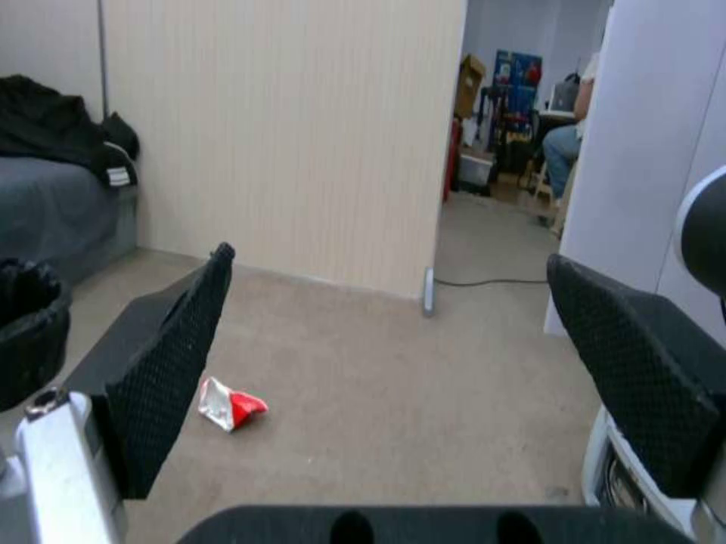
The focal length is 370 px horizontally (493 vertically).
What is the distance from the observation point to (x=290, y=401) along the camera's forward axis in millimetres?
886

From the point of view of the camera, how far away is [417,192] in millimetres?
1421

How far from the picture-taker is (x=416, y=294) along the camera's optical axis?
4.954ft

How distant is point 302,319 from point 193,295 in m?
1.159

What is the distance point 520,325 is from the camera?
144.3 centimetres

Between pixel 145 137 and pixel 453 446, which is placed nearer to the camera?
pixel 453 446

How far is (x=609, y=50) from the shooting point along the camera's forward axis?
1.173 metres

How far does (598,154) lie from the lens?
1.251 m

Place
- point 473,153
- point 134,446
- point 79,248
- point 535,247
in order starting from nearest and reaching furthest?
point 134,446, point 79,248, point 535,247, point 473,153

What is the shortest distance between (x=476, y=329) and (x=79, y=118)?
155.9cm

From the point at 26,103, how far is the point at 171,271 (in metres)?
0.629

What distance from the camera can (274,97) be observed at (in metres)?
1.370

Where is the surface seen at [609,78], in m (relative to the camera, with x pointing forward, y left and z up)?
(1.197, -0.795, 0.479)

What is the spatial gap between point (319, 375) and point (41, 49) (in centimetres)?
141.2

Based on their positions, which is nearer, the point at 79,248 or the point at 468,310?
the point at 79,248

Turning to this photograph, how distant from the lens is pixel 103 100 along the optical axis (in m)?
1.398

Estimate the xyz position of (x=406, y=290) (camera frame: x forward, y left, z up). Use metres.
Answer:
(1.509, -0.169, -0.050)

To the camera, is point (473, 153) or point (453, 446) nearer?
point (453, 446)

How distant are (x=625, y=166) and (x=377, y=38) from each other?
91.4 cm

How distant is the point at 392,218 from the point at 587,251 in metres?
0.713

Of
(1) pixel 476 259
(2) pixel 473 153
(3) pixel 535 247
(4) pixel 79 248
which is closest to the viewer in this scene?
(4) pixel 79 248

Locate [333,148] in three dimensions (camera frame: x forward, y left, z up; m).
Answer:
(1.400, 0.119, 0.355)

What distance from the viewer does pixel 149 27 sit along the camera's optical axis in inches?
52.60
